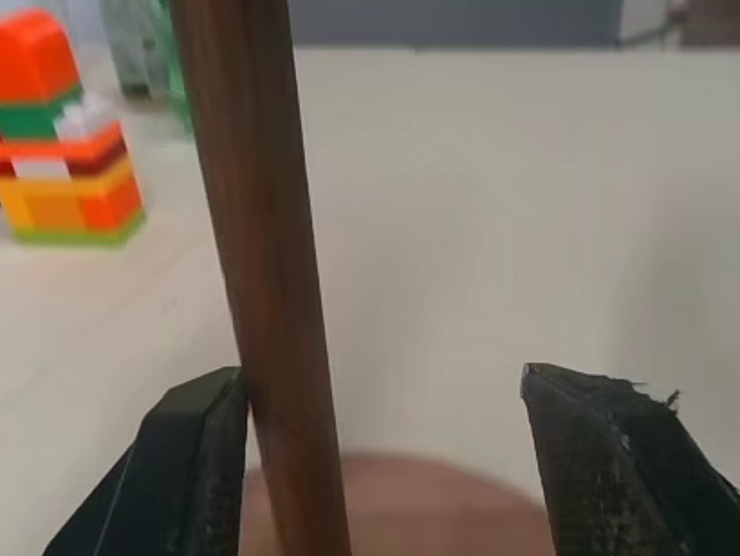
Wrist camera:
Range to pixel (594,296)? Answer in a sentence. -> The camera sees pixel (594,296) at a depth of 28.1 centimetres.
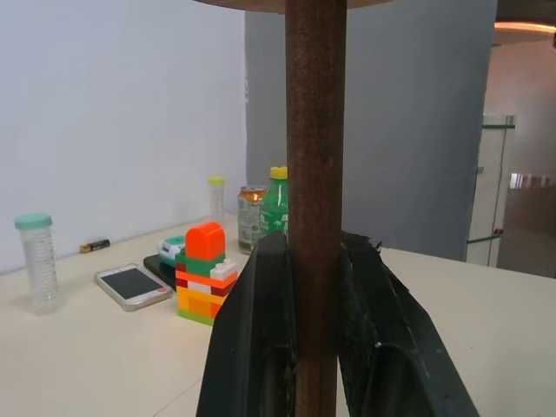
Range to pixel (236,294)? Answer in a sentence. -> The camera sees pixel (236,294) at a depth of 7.0 centimetres.
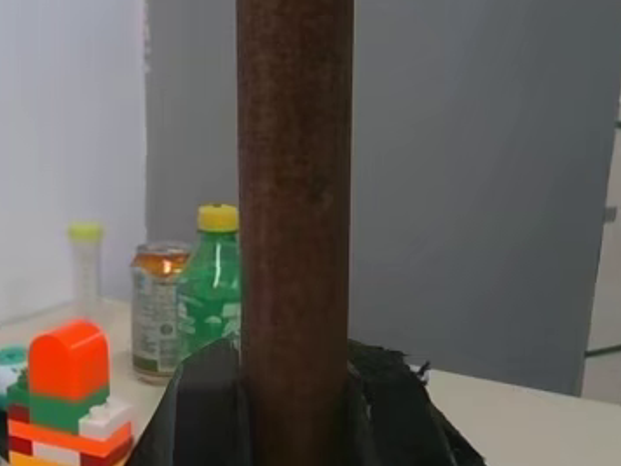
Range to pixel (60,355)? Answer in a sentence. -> The camera sees pixel (60,355) at a depth of 34.2 centimetres.
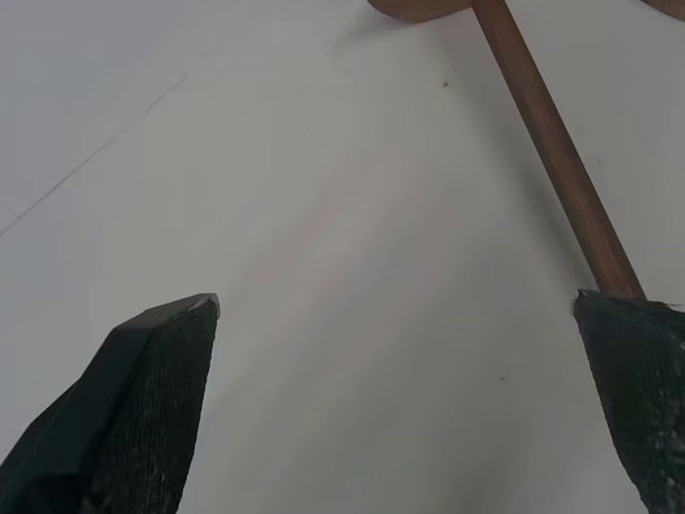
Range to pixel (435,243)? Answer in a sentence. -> The camera sees pixel (435,243) at a depth of 19.6 centimetres.
